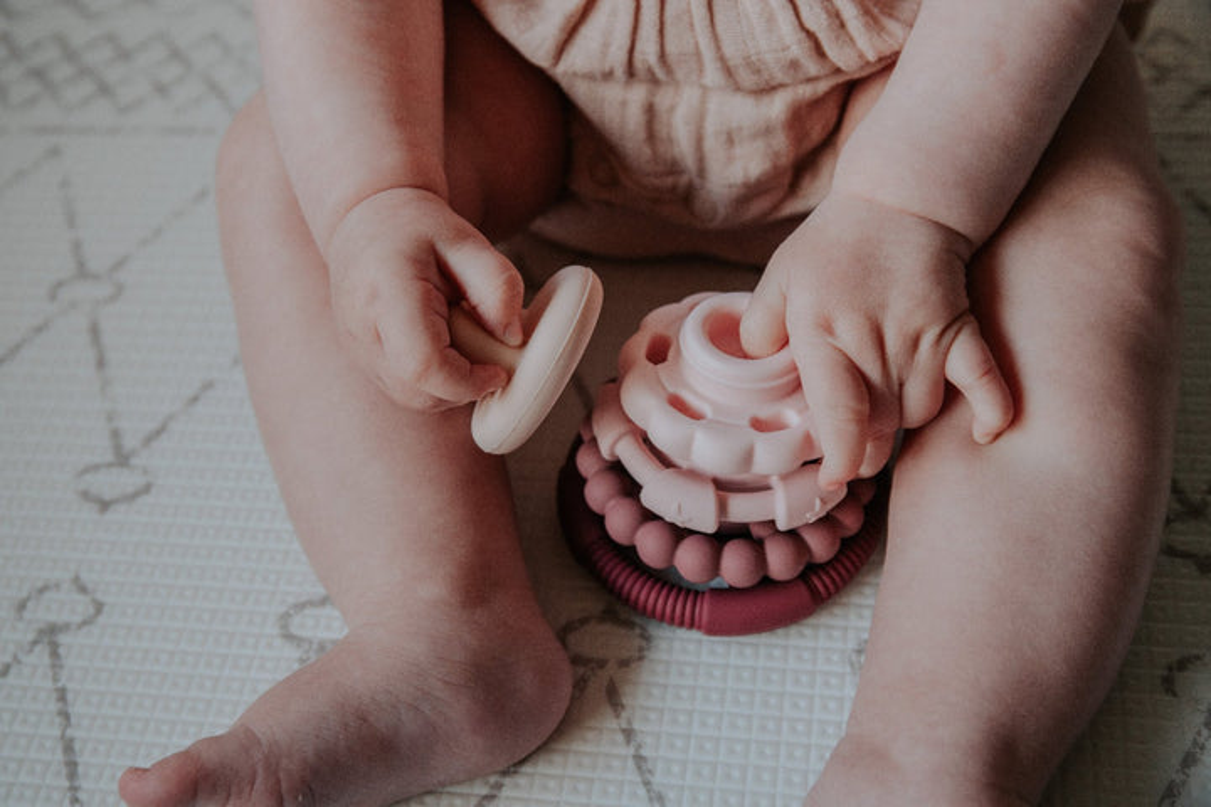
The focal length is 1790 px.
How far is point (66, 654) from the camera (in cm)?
57.1
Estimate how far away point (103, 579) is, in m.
0.590
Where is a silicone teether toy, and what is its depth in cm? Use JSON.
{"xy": [708, 481], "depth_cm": 52.3}
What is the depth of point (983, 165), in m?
0.520
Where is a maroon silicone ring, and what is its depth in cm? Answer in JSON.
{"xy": [710, 601], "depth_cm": 54.7}
